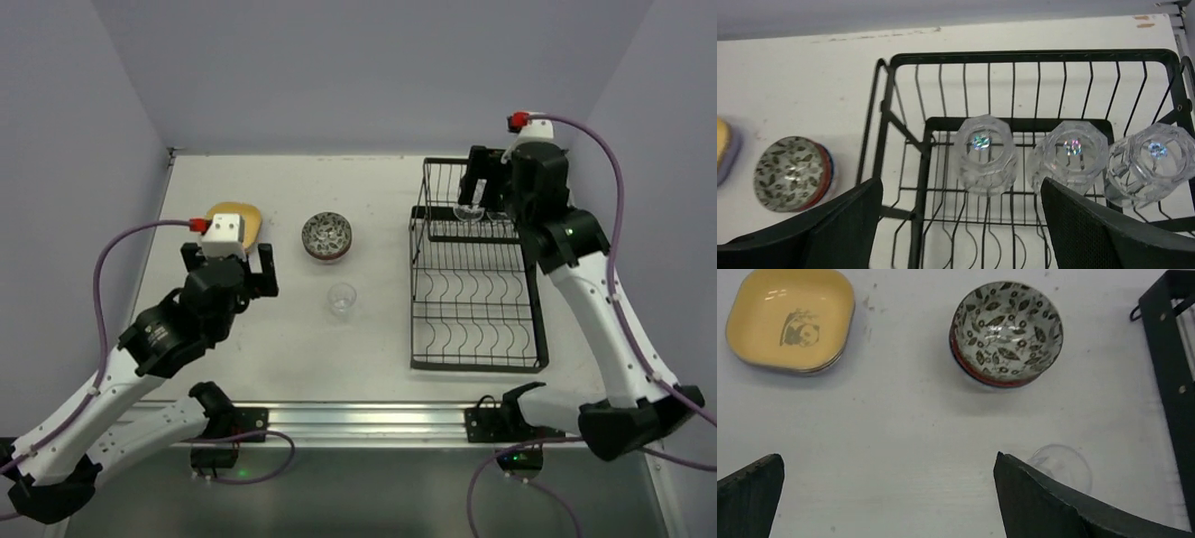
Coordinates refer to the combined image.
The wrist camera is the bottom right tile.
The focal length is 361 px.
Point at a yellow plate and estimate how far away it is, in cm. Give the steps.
Position in the image: (791, 318)
Opposite edges: (732, 307), (849, 325)
Size in pixels = √((849 − 732)² + (325 − 307)²) = 118 px
Actual size ≈ 14.3 cm
Distance from the camera = focal length × actual size / size in pixels = 361 × 14.3 / 118 = 43.7 cm
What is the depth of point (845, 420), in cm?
43.5
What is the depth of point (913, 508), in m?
0.403
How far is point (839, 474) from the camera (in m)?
0.414
